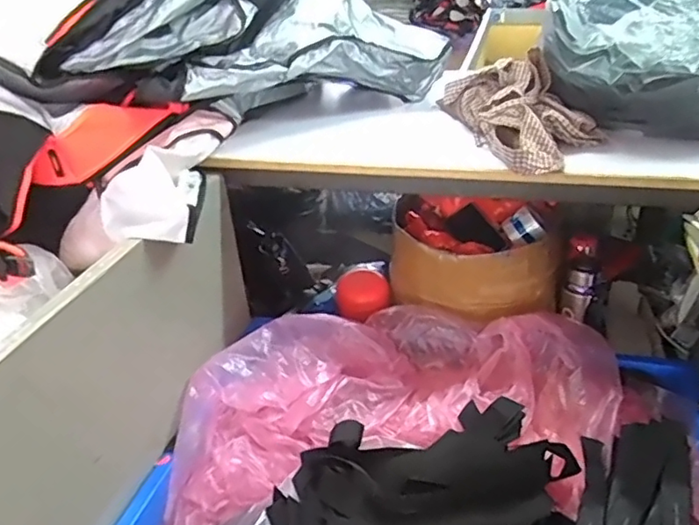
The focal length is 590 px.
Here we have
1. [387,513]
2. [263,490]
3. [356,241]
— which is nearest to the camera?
[387,513]

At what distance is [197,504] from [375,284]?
0.506 metres

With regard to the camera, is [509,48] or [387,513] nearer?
[387,513]

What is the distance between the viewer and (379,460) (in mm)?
846

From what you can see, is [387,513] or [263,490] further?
[263,490]

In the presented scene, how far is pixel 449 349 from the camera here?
1076mm

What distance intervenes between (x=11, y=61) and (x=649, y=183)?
0.932 meters

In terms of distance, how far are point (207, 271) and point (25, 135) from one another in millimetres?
334

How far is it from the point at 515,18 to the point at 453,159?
1.541 metres

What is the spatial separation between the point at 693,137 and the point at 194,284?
33.64 inches

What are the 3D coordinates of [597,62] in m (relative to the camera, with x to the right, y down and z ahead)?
(0.402, -0.323, 0.920)

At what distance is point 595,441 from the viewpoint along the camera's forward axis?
87.3 cm

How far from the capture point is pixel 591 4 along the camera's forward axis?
815 mm

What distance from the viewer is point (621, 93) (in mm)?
880

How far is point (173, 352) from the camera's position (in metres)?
1.019

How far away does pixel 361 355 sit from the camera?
103.9 cm

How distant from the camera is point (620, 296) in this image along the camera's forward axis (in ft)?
4.101

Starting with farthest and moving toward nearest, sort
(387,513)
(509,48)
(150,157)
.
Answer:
(509,48)
(150,157)
(387,513)

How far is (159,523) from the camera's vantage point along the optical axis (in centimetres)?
89.0

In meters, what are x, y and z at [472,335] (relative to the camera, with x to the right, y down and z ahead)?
(0.222, 0.131, 1.051)

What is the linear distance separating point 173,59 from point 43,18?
18.4cm

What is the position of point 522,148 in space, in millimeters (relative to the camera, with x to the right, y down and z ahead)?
(265, -174, 876)

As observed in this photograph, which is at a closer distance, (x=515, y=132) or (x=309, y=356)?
(x=515, y=132)
